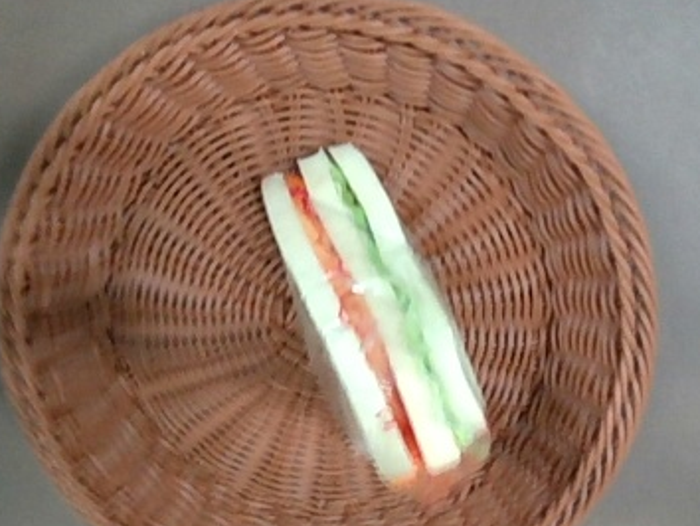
Which one is deeper in the image, the sandwich located at (382,329) or the basket located at (176,418)?
the basket

width of the sandwich located at (382,329), in cm?
5.0 centimeters

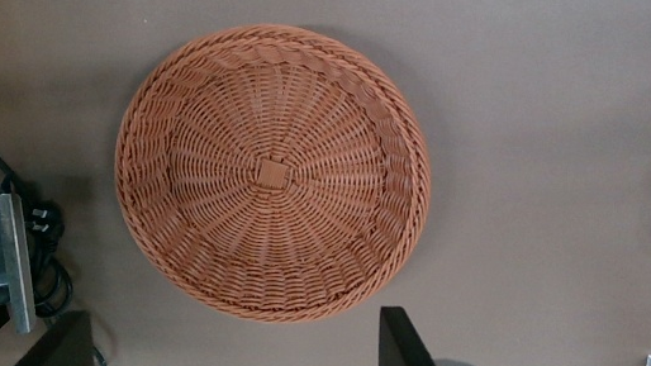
width of the basket located at (275,183), in cm?
28.9 centimeters

